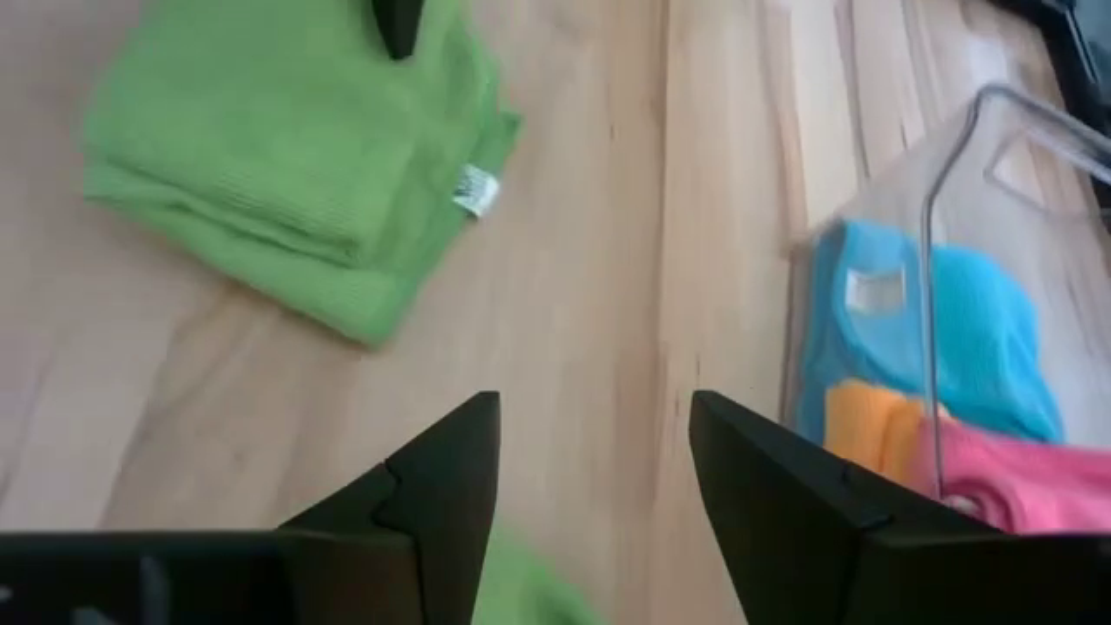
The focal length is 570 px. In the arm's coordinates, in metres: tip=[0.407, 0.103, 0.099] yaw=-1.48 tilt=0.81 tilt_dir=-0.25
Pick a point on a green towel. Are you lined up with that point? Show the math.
Green towel: at (283, 146)
Where the gripper would land if it went straight down: (478, 476)
Error right in the image ≈ -0.079 m
Error up in the image ≈ 0.095 m
Image right, in the arm's axes = (cos(yaw), sin(yaw)) = (cos(-1.48), sin(-1.48)) = (0.091, -0.996)
Image up, in the arm's axes = (-sin(yaw), cos(yaw)) = (0.996, 0.091)
Move = error right · image right + error up · image up = -0.079 · (0.091, -0.996) + 0.095 · (0.996, 0.091) = (0.087, 0.087) m
Target = tip + move = (0.407, 0.103) + (0.087, 0.087) = (0.494, 0.190) m
Distance to move = √(0.087² + 0.087²) = 0.123 m
Lined up (within 0.02 m)? 0.123 ≥ 0.02, so no
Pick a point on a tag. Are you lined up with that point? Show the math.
Tag: at (476, 190)
Where the gripper would land if it went straight down: (478, 476)
Error right in the image ≈ -0.009 m
Error up in the image ≈ 0.119 m
Image right, in the arm's axes = (cos(yaw), sin(yaw)) = (cos(-1.48), sin(-1.48)) = (0.091, -0.996)
Image up, in the arm's axes = (-sin(yaw), cos(yaw)) = (0.996, 0.091)
Move = error right · image right + error up · image up = -0.009 · (0.091, -0.996) + 0.119 · (0.996, 0.091) = (0.118, 0.020) m
Target = tip + move = (0.407, 0.103) + (0.118, 0.020) = (0.525, 0.123) m
Distance to move = √(0.118² + 0.020²) = 0.120 m
Lined up (within 0.02 m)? 0.120 ≥ 0.02, so no
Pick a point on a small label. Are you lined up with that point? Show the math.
Small label: at (874, 289)
Where the gripper would land if it went straight down: (478, 476)
Error right in the image ≈ 0.185 m
Error up in the image ≈ 0.094 m
Image right, in the arm's axes = (cos(yaw), sin(yaw)) = (cos(-1.48), sin(-1.48)) = (0.091, -0.996)
Image up, in the arm's axes = (-sin(yaw), cos(yaw)) = (0.996, 0.091)
Move = error right · image right + error up · image up = 0.185 · (0.091, -0.996) + 0.094 · (0.996, 0.091) = (0.110, -0.176) m
Target = tip + move = (0.407, 0.103) + (0.110, -0.176) = (0.517, -0.073) m
Distance to move = √(0.110² + (-0.176)²) = 0.208 m
Lined up (within 0.02 m)? 0.208 ≥ 0.02, so no
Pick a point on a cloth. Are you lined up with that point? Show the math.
Cloth: at (861, 344)
Where the gripper would land if it went straight down: (478, 476)
Error right in the image ≈ 0.163 m
Error up in the image ≈ 0.060 m
Image right, in the arm's axes = (cos(yaw), sin(yaw)) = (cos(-1.48), sin(-1.48)) = (0.091, -0.996)
Image up, in the arm's axes = (-sin(yaw), cos(yaw)) = (0.996, 0.091)
Move = error right · image right + error up · image up = 0.163 · (0.091, -0.996) + 0.060 · (0.996, 0.091) = (0.075, -0.157) m
Target = tip + move = (0.407, 0.103) + (0.075, -0.157) = (0.482, -0.054) m
Distance to move = √(0.075² + (-0.157)²) = 0.174 m
Lined up (within 0.02 m)? 0.174 ≥ 0.02, so no
